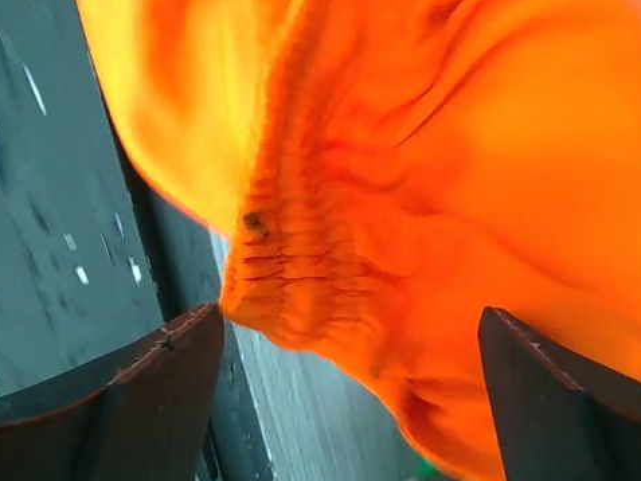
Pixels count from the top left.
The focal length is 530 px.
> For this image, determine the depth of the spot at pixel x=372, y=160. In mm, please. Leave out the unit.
181
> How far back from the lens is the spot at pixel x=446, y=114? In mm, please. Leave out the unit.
171
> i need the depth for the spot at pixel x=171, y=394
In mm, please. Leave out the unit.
110
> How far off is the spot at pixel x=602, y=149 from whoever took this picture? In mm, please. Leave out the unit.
149
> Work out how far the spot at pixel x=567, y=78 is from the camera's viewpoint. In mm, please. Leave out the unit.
152
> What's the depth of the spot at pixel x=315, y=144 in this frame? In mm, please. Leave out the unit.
181
